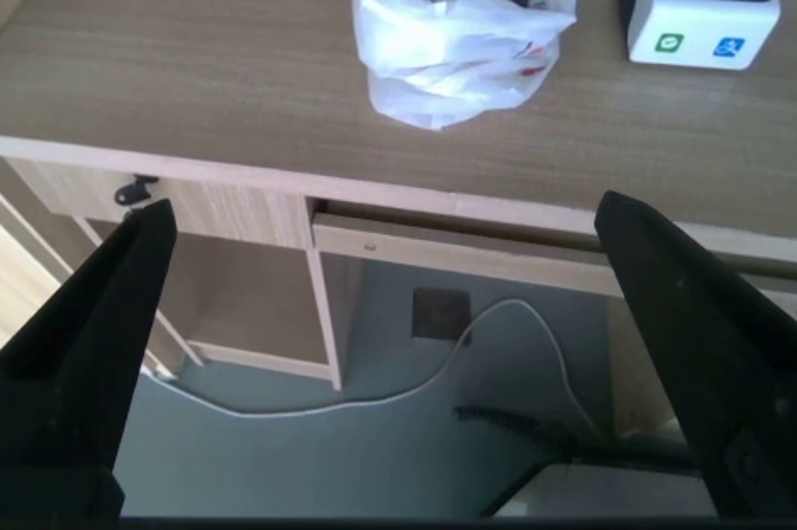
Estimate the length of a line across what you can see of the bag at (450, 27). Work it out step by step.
Real span ~ 14.3 cm
Endpoints: (354, 27), (566, 27)
Span in pixels = 566 - 354 = 212 px
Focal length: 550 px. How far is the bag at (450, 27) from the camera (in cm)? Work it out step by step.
Distance = focal length * real span / span in pixels = 550 * 14.3 / 212 = 37.1 cm
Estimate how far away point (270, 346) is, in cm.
88.6
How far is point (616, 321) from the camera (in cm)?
94.0
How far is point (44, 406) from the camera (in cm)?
7.8
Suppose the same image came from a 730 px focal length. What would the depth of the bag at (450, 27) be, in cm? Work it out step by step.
Distance = focal length * real span / span in pixels = 730 * 14.3 / 212 = 49.2 cm
